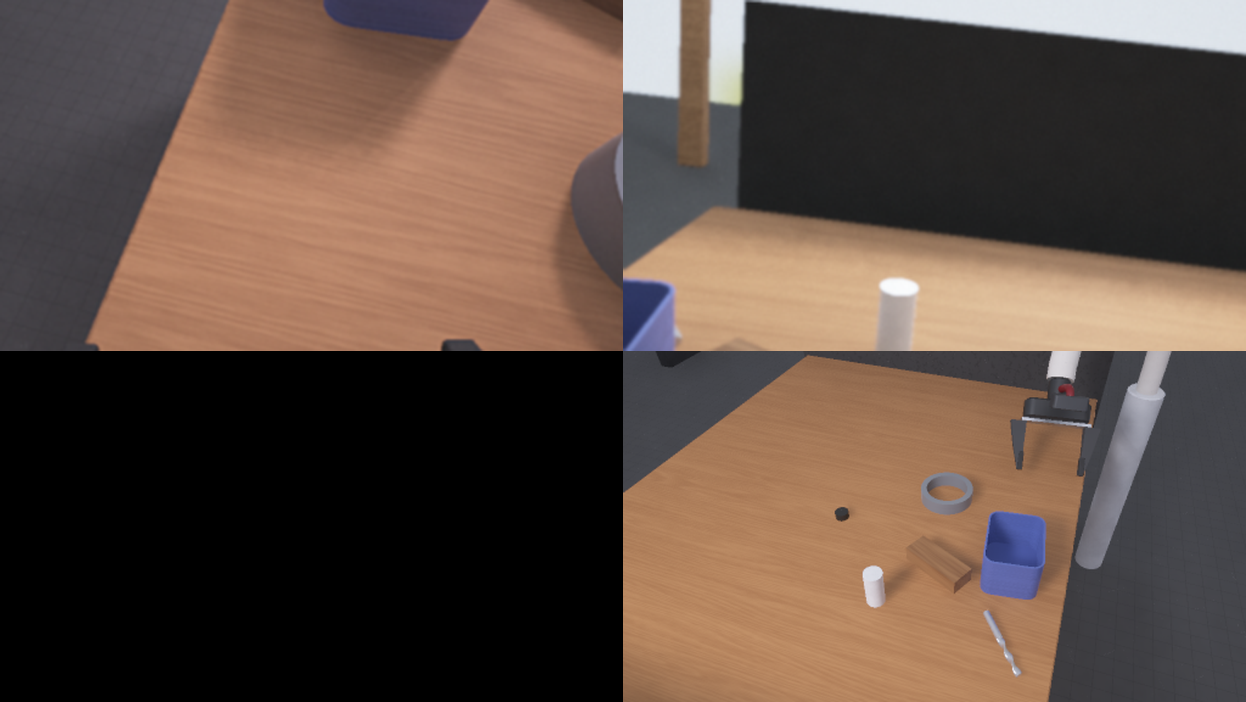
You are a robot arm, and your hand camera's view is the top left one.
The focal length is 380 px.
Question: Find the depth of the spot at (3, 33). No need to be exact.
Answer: Roughly 94 cm from the viewpoint.

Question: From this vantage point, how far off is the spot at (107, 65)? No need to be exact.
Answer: Looks like 95 cm.

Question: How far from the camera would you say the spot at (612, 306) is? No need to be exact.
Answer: Estimated at 17 cm.

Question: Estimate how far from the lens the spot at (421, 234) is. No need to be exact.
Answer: 18 cm.

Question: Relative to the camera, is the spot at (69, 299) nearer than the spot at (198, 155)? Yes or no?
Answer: no

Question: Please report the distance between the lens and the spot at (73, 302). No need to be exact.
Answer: Maybe 66 cm.

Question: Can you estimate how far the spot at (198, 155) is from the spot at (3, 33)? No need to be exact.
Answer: It comes to 111 cm.

